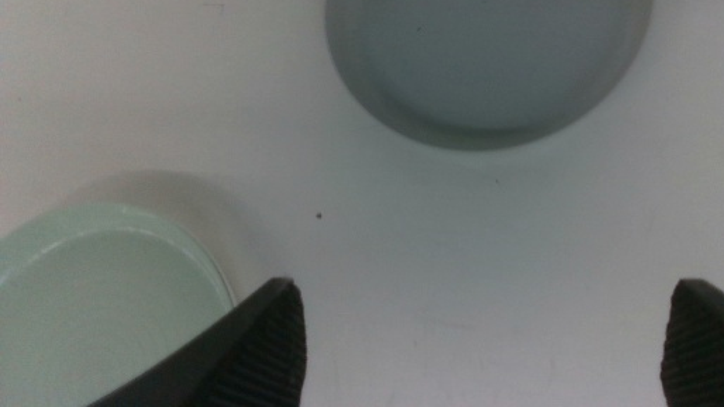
Q1. Would a 100 mm advance of the TCP along its approach vector fall short of the grey bowl near (489, 0)?
A1. Yep.

Q2. In gripper terms, how much left/right and up/down until the tool tip points at the grey bowl near (489, 0)?
A2. 16 mm right, 29 mm up.

